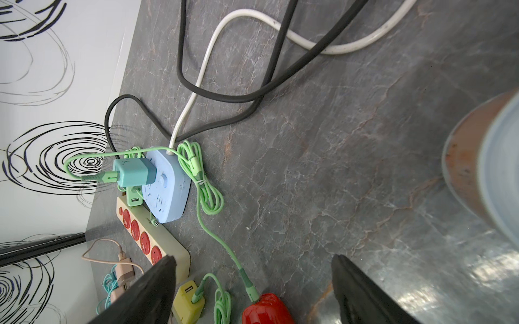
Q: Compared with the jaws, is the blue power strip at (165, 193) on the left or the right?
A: left
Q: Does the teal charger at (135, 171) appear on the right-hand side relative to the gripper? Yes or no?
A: no
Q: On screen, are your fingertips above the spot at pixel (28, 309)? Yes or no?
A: yes
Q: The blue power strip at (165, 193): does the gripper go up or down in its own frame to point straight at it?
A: down
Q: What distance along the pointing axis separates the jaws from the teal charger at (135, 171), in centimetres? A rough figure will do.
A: 16
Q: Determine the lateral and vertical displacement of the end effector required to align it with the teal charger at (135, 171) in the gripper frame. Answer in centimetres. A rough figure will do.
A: left: 17 / down: 4
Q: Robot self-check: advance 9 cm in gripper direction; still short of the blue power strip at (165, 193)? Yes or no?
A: yes
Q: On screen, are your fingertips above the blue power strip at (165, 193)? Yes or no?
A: no
